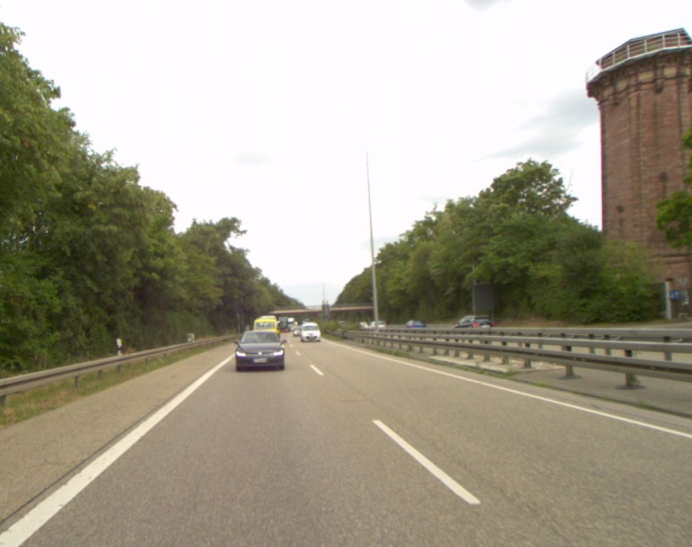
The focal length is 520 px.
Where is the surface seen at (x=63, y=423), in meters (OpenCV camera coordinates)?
(-5.24, 2.74, 8.62)

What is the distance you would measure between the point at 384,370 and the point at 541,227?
130 ft

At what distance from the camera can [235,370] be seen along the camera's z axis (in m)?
19.0

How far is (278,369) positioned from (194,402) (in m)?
8.58

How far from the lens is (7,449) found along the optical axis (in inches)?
263

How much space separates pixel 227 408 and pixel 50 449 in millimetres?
3942

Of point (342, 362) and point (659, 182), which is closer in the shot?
point (342, 362)

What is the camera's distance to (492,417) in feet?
30.0

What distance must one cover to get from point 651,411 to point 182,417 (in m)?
8.11

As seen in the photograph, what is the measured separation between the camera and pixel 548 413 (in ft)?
31.9

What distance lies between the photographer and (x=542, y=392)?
1234 centimetres

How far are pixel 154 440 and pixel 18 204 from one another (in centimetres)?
844

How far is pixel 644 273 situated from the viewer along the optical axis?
45.1 metres

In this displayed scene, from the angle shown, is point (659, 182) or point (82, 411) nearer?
point (82, 411)

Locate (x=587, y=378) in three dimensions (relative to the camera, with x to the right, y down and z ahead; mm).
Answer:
(5650, 2624, 13592)

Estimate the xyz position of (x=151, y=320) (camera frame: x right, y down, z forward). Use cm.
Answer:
(-1286, 307, 3218)

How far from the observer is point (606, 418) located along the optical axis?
364 inches

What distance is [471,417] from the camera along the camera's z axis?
9.34 m

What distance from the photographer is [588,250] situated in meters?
43.3

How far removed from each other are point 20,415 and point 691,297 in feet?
147

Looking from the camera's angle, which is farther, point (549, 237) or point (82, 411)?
point (549, 237)

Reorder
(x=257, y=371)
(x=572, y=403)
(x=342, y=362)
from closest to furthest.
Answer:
(x=572, y=403) < (x=257, y=371) < (x=342, y=362)

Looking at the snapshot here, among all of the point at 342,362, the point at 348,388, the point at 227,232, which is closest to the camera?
the point at 348,388
